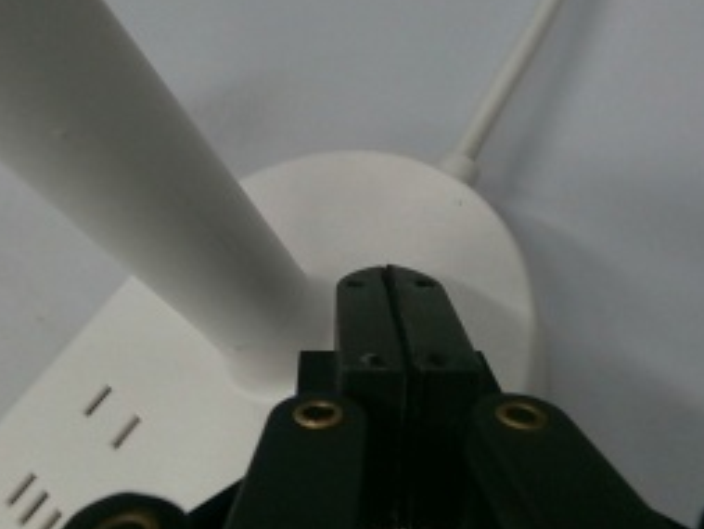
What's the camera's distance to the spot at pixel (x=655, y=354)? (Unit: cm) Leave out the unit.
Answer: 13.0
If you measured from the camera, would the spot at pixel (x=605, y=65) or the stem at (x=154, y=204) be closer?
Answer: stem at (x=154, y=204)
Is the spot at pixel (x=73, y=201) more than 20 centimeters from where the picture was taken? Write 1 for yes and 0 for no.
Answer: 0
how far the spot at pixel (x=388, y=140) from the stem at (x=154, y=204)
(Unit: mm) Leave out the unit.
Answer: 120
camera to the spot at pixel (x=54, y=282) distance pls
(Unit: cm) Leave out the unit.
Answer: 20.6
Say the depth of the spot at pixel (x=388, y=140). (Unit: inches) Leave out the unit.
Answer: 7.4
